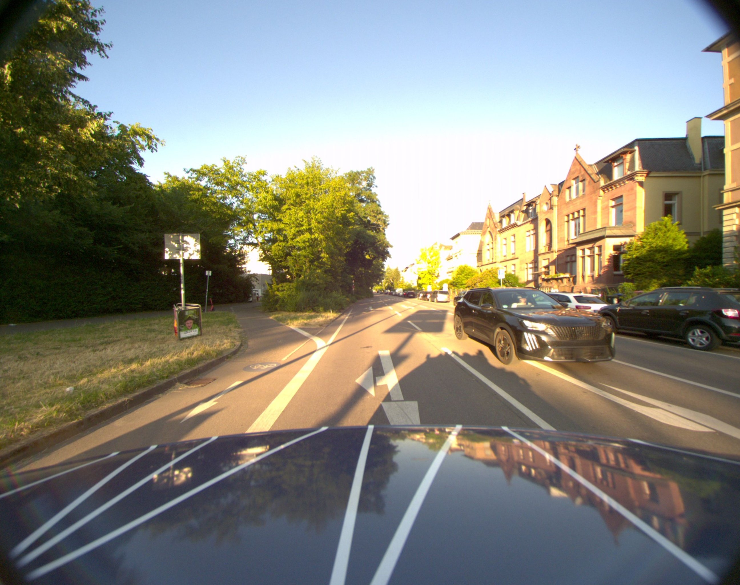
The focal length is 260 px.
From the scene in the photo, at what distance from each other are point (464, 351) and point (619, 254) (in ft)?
71.2

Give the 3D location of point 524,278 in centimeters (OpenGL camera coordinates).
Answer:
(2001, 222, -3399)

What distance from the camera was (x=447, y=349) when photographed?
281 inches

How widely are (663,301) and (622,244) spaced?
1695cm

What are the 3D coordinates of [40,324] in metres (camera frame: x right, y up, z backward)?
(-16.25, -1.41, -12.77)

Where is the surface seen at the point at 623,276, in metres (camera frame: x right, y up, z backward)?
(19.39, 1.45, -20.02)

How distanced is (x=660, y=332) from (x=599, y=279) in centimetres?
1666

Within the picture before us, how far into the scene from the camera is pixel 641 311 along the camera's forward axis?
26.0 ft

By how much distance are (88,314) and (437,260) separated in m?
66.2

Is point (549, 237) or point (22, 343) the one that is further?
point (549, 237)

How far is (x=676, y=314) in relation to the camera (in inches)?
276

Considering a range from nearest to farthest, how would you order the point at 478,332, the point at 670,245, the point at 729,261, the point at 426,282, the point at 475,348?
the point at 478,332
the point at 475,348
the point at 729,261
the point at 670,245
the point at 426,282

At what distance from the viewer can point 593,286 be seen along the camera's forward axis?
20.8 meters

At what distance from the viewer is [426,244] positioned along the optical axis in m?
72.3

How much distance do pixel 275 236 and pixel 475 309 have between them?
52.0 ft

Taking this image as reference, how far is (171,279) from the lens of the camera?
20.7m

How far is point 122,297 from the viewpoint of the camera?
54.7 ft

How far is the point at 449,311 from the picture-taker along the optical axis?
60.5 ft

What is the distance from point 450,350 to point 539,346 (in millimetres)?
2696

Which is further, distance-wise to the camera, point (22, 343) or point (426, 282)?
point (426, 282)

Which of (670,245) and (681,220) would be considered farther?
(681,220)

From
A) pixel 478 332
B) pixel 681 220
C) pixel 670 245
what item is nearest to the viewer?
pixel 478 332

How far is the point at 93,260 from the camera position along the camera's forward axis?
599 inches
